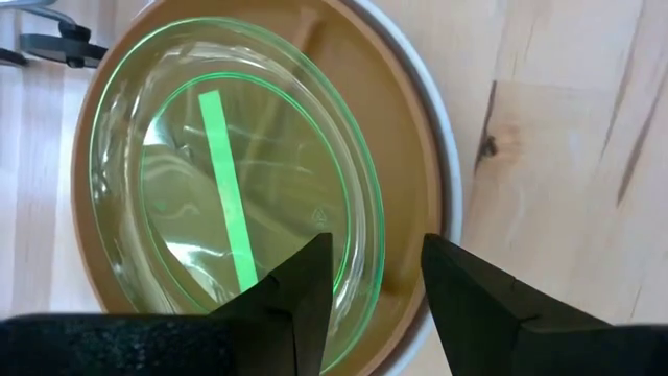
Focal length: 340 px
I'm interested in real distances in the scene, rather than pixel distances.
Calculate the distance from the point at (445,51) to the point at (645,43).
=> 6.9 cm
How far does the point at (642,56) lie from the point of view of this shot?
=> 12.1 cm
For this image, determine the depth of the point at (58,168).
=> 23.2 cm
